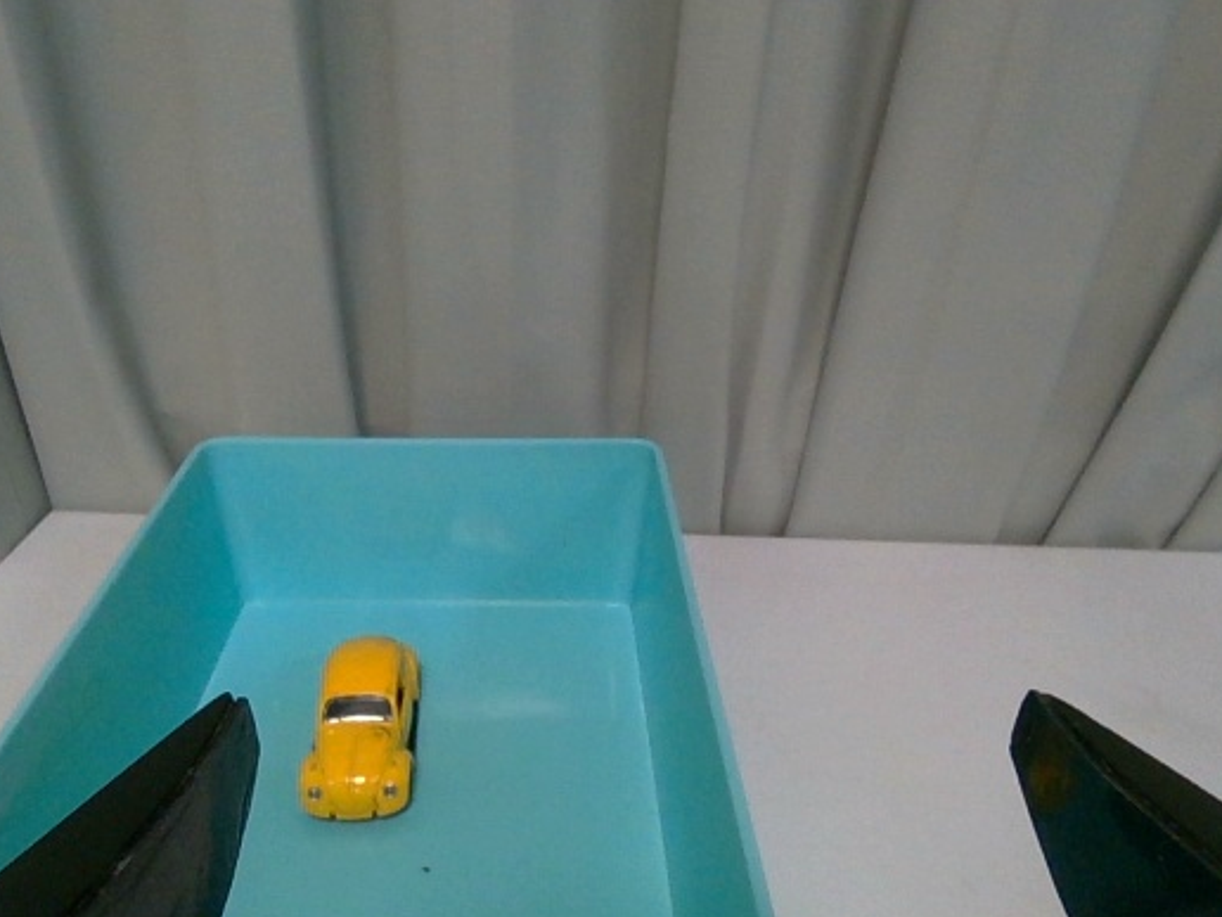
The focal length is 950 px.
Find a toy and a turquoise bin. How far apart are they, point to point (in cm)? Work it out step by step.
Toy: pixel (358, 768), depth ≈ 38.0 cm
Turquoise bin: pixel (564, 894), depth ≈ 37.2 cm
Offset across the image ≈ 9.5 cm
Depth offset = 38.0 - 37.2 = 0.8 cm
Straight-line distance = √(offset across the image² + depth offset²) = √(9.5² + 0.8²) = 9.5 cm
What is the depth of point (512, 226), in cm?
46.8
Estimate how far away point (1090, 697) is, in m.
0.483
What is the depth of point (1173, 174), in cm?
45.3
